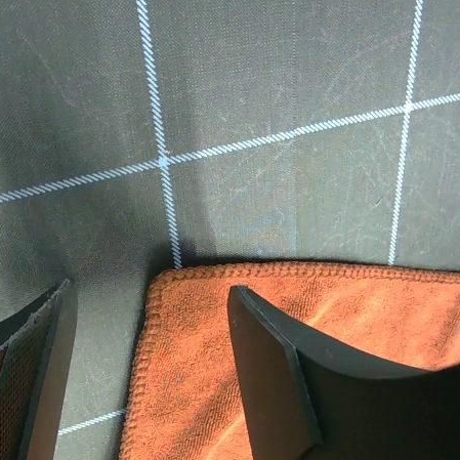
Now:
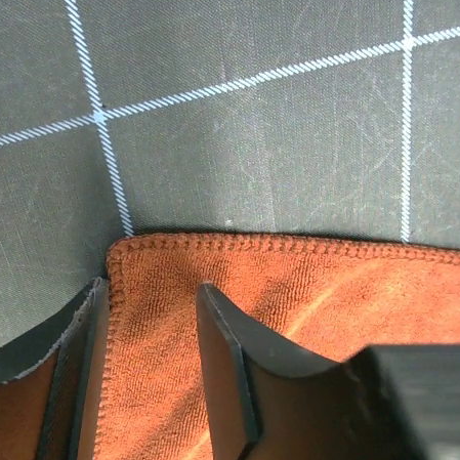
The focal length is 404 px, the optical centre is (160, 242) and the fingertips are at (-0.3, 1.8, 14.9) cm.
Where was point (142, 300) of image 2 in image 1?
[178, 323]
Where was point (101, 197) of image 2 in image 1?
[157, 232]
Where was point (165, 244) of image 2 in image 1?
[204, 274]
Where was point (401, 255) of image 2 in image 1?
[384, 275]
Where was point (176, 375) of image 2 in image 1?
[200, 385]
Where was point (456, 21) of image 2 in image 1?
[442, 91]
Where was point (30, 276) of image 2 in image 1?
[85, 303]
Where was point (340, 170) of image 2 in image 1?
[349, 208]
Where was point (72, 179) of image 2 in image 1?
[133, 217]
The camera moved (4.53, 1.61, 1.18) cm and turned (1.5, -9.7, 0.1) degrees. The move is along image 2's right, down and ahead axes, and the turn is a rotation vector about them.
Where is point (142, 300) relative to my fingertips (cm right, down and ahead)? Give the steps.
Match in image 1: (178, 323)
Lens distortion: small
Corrected for the turn = (178, 323) rotated by (-1.5, 9.7, -0.1) degrees = (248, 336)
Shift in x = 248 − 142 = 106 px
Pixels from centre = 248 − 160 = 88 px
Depth = (focal length × move right − pixels from centre × move ahead) ÷ shift = (404 × 4.53 − 88 × 1.18) ÷ 106 = (1830.12 − 103.84) ÷ 106 = 1726.28 ÷ 106 = 16.3 cm
Right of the camera = (x − centre x) × depth ÷ focal length = (142 − 160) × 16.3 ÷ 404 = -0.7 cm
Down from the camera = (y − centre y) × depth ÷ focal length = (300 − 242) × 16.3 ÷ 404 = 2.3 cm
Offset = (right, down, depth) − fingertips = (-0.7, 2.3, 16.3) − (-0.3, 1.8, 14.9) = (-0.4, 0.5, 1.4) cm
Between the fingers? maybe
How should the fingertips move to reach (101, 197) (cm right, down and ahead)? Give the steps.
Match in image 1: (157, 232)
Lens distortion: small
Corrected for the turn = (157, 232) rotated by (-1.5, 9.7, -0.1) degrees = (226, 242)
Shift in x = 226 − 101 = 125 px
Pixels from centre = 226 − 160 = 66 px
Depth = (focal length × move right − pixels from centre × move ahead) ÷ shift = (404 × 4.53 − 66 × 1.18) ÷ 125 = (1830.12 − 77.88) ÷ 125 = 1752.24 ÷ 125 = 14.0 cm
Right of the camera = (x − centre x) × depth ÷ focal length = (101 − 160) × 14.0 ÷ 404 = -2.0 cm
Down from the camera = (y − centre y) × depth ÷ focal length = (197 − 242) × 14.0 ÷ 404 = -1.6 cm
Offset = (right, down, depth) − fingertips = (-2.0, -1.6, 14.0) − (-0.3, 1.8, 14.9) = (-1.7, -3.4, -0.9) cm
Between the fingers? no
